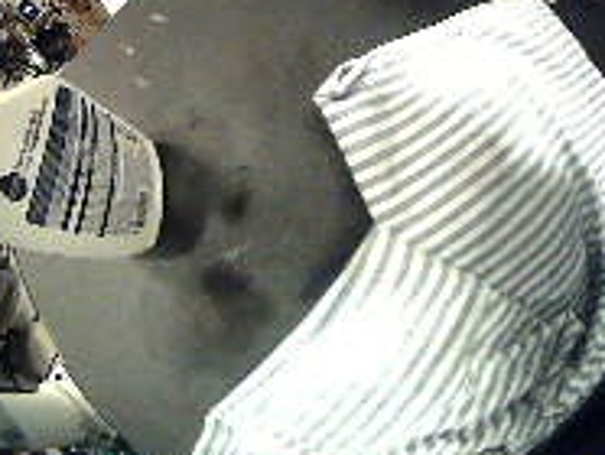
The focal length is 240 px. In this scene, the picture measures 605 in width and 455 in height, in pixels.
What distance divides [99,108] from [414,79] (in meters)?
0.237

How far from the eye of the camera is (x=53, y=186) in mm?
88

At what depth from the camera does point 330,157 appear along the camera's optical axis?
0.171 m

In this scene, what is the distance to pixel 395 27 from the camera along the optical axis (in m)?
0.169

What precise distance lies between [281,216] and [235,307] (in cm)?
6.9

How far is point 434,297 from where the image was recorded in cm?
13.9

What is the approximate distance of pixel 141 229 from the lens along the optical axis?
0.161m

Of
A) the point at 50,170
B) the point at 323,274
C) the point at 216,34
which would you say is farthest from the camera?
the point at 216,34

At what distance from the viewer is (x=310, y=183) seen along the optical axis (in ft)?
0.562

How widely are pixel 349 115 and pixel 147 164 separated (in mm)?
155

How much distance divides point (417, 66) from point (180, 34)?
265 mm

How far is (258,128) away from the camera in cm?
17.9

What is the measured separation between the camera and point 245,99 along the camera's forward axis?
0.598 ft

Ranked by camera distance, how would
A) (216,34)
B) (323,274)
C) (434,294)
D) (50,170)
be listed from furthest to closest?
1. (216,34)
2. (323,274)
3. (434,294)
4. (50,170)

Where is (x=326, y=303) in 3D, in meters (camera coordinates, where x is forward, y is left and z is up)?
(0.158, -0.015, -0.047)

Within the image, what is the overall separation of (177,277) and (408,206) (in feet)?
0.538

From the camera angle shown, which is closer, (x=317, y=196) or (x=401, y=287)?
(x=401, y=287)

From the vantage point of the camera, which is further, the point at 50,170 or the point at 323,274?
the point at 323,274

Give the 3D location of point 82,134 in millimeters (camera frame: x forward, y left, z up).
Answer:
(101, 127, 39)

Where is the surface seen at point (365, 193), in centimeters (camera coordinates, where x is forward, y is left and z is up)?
(15.4, -3.9, 1.9)

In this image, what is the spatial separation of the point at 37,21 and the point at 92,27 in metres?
2.552

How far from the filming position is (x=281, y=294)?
16.9 centimetres

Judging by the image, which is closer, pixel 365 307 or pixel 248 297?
pixel 365 307
